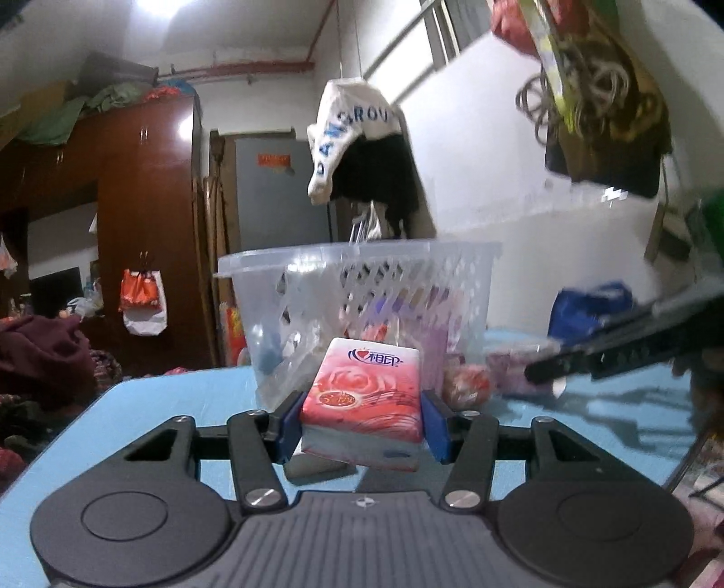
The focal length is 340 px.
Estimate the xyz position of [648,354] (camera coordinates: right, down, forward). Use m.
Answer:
(0.153, 0.018, 0.130)

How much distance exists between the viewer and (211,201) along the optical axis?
95.93 inches

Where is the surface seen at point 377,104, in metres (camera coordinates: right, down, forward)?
(0.075, -1.021, 1.348)

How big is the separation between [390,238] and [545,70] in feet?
3.550

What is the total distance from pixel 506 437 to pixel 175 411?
11.14 inches

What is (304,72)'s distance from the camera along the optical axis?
2.595m

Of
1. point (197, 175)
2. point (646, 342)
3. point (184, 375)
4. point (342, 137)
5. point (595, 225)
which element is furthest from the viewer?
point (197, 175)

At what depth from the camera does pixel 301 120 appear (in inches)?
106.64

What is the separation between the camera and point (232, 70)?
7.632 feet

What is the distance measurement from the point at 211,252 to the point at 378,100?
173.1 cm

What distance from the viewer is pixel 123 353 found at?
77.88 inches

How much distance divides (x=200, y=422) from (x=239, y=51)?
11.471 feet

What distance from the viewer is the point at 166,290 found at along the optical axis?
2.063 meters

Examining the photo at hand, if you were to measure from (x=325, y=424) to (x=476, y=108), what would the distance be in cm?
119.9

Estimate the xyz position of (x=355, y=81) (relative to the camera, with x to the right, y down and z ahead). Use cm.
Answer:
(-2.7, -109.7, 125.8)

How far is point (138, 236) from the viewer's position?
76.50 inches

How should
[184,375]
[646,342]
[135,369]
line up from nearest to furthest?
[646,342], [184,375], [135,369]

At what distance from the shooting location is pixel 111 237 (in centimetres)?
186.3

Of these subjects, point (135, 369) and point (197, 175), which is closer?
point (135, 369)

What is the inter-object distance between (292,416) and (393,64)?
1820 mm

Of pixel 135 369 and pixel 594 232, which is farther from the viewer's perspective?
pixel 135 369

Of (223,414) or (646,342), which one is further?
(223,414)

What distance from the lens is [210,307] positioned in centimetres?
232.7
